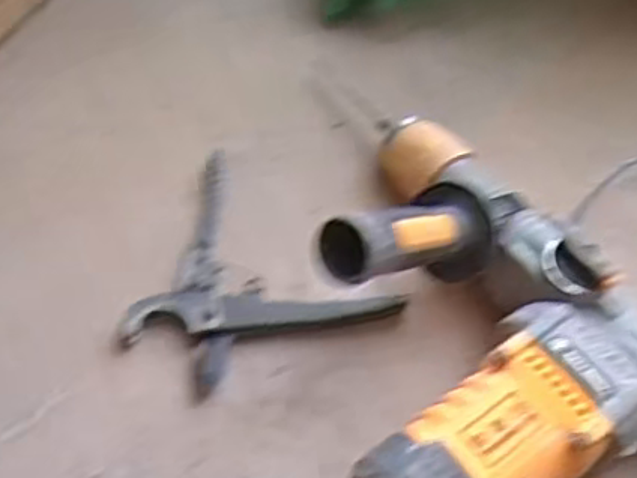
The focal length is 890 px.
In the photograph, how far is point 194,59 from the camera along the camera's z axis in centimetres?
70.8

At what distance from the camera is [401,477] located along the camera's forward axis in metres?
0.481

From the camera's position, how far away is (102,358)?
23.00 inches

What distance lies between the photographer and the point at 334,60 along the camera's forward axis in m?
0.730

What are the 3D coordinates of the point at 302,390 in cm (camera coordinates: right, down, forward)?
(-1.1, 10.1, 59.0)

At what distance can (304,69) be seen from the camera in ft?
2.362

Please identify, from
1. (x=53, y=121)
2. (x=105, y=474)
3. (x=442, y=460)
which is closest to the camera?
(x=442, y=460)

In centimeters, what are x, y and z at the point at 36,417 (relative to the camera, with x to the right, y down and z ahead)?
(-17.9, 11.3, 55.9)

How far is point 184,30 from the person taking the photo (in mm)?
723

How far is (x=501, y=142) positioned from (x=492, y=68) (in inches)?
2.87

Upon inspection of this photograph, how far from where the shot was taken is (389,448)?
50.2cm

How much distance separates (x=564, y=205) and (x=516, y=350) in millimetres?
199

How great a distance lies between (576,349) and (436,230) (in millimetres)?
117

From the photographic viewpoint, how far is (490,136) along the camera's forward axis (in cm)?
72.3

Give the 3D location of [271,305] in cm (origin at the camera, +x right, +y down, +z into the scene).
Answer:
(-3.3, 4.6, 61.4)

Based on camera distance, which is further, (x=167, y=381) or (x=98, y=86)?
(x=98, y=86)

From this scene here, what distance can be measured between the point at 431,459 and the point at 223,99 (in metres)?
0.338

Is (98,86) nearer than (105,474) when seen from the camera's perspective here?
No

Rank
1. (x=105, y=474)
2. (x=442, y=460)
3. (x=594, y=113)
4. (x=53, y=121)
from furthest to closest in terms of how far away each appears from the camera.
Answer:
(x=594, y=113)
(x=53, y=121)
(x=105, y=474)
(x=442, y=460)

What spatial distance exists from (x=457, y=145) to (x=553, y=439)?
0.230m

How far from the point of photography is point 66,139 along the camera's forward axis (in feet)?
2.108

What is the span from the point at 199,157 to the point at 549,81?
30.9cm

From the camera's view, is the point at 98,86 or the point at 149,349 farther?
the point at 98,86
